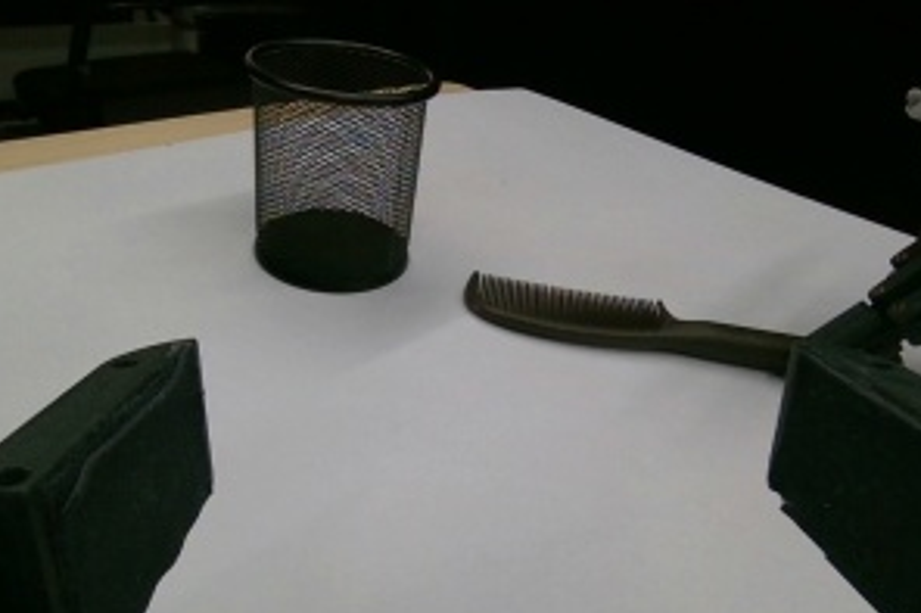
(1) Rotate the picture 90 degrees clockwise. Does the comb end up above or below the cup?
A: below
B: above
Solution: A
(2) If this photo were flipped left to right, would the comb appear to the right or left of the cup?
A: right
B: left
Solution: B
